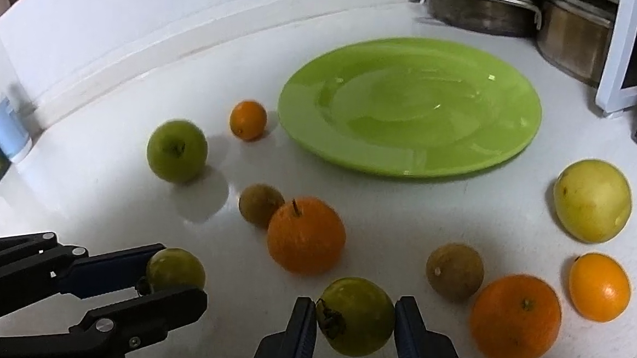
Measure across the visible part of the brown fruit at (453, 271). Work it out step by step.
Real size ≈ 2.7 cm
Endpoints: (435, 290), (475, 250)
Size in pixels = √((475 − 435)² + (290 − 250)²) = 57 px
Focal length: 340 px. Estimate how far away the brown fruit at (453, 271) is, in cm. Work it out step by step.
Depth = focal length × real size ÷ size in pixels = 340 × 2.7 ÷ 57 = 16.1 cm
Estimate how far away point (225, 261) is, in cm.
19.4
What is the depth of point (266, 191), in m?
0.197
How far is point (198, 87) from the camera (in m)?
0.361
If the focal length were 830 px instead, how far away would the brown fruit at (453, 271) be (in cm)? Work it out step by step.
Depth = focal length × real size ÷ size in pixels = 830 × 2.7 ÷ 57 = 39.3 cm
